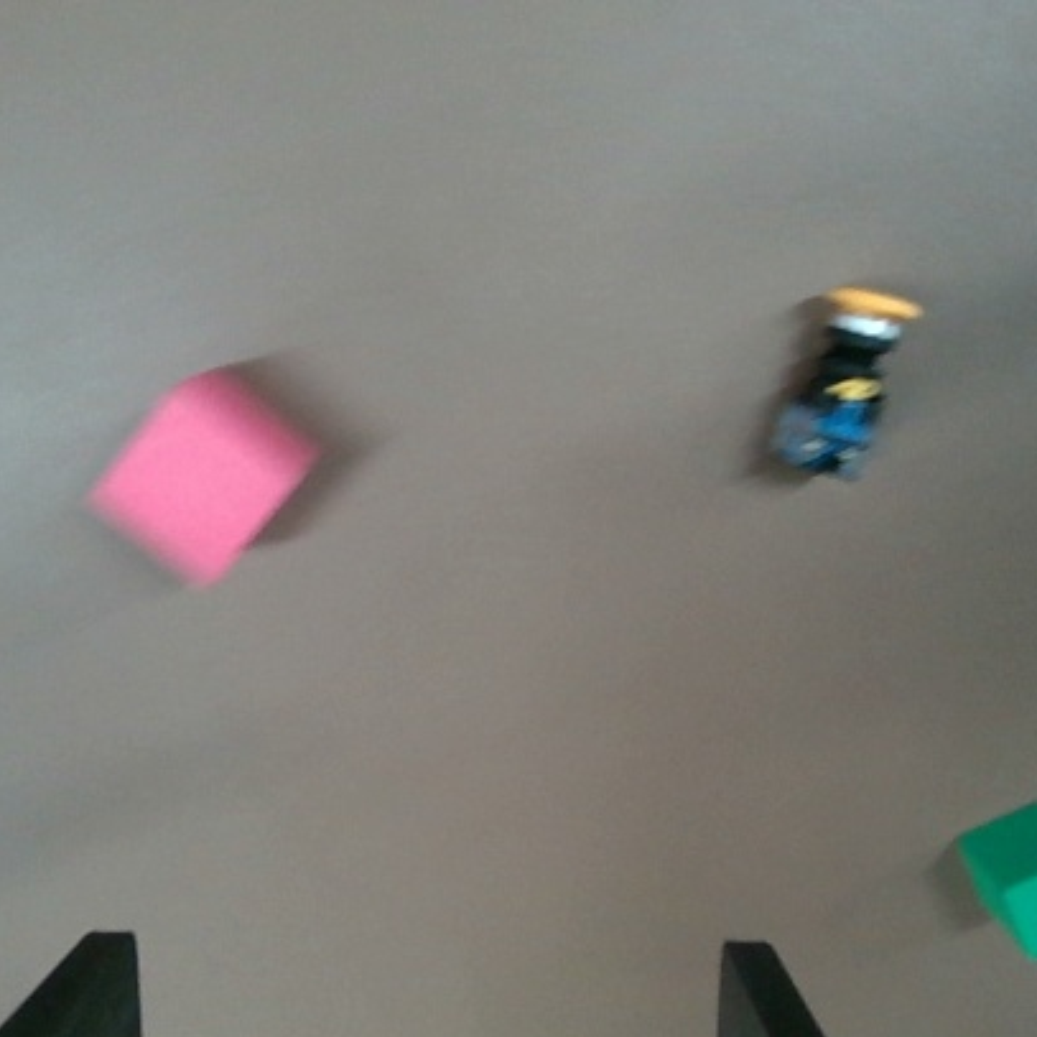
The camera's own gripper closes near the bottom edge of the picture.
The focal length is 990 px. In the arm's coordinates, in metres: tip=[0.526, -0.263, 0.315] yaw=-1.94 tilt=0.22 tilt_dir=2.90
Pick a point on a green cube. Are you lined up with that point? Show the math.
Green cube: at (1035, 872)
Where the gripper would land: (449, 550)
Error right in the image ≈ 0.285 m
Error up in the image ≈ -0.161 m
Image right, in the arm's axes = (cos(yaw), sin(yaw)) = (cos(-1.94), sin(-1.94)) = (-0.361, -0.933)
Image up, in the arm's axes = (-sin(yaw), cos(yaw)) = (0.933, -0.361)
Move = error right × image right + error up × image up = 0.285 × (-0.361, -0.933) + (-0.161) × (0.933, -0.361) = (-0.253, -0.208) m
New position = tip + move = (0.526, -0.263) + (-0.253, -0.208) = (0.273, -0.471) m
Length of the move = √((-0.253)² + (-0.208)²) = 0.328 m
Lined up (within 0.02 m)? 0.328 ≥ 0.02, so no
